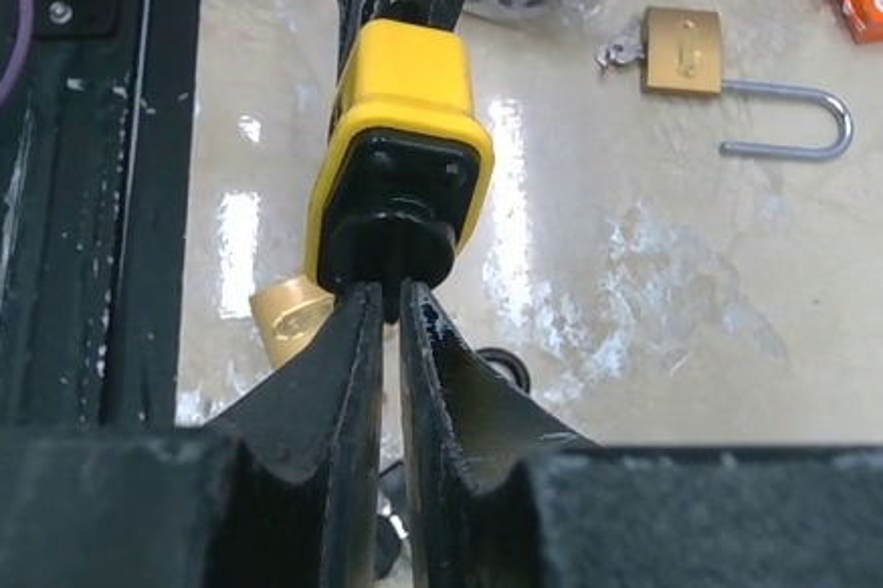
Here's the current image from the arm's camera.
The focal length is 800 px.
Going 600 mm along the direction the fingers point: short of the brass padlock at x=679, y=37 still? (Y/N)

N

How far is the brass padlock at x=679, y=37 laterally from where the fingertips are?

175 mm to the right.

